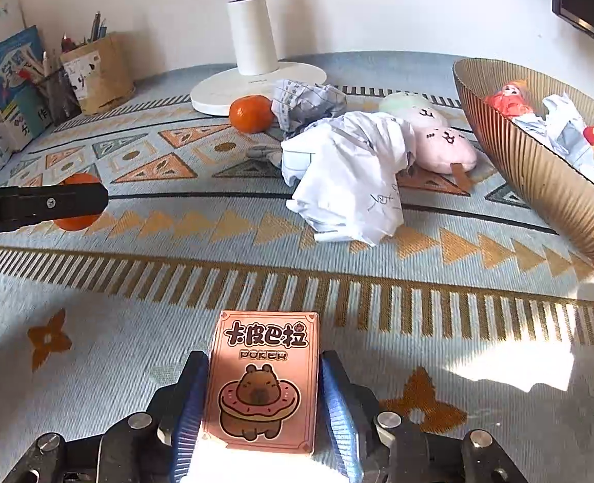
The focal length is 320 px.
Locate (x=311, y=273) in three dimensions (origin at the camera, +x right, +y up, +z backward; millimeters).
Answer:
(8, -16, -161)

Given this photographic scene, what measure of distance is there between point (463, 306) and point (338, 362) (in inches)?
3.14

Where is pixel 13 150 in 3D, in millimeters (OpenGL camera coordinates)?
(-489, 185, -376)

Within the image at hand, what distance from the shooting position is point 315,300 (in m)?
0.150

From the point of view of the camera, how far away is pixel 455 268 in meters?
0.159

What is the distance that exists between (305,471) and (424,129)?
0.221m

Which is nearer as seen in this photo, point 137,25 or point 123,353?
point 123,353

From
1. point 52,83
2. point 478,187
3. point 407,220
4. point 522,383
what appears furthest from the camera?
point 52,83

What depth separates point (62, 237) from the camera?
0.200 m

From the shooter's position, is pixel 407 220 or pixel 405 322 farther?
pixel 407 220

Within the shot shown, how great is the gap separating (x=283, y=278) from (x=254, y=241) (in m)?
0.032

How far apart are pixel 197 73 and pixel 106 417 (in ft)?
1.532

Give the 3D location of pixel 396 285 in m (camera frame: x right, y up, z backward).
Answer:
(0.050, -0.021, -0.153)

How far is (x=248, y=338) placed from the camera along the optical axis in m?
0.115

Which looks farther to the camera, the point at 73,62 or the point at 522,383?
the point at 73,62

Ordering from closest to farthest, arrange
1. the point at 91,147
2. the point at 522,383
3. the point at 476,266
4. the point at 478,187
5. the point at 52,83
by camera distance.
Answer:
the point at 522,383 → the point at 476,266 → the point at 478,187 → the point at 91,147 → the point at 52,83

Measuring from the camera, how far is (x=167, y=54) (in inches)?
15.96

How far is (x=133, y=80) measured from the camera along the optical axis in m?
0.438

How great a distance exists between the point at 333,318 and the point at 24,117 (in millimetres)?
604

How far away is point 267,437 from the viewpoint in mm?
90

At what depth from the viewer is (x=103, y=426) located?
107 millimetres

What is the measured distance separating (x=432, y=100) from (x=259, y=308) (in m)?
0.311

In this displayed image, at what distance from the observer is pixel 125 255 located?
17.9cm
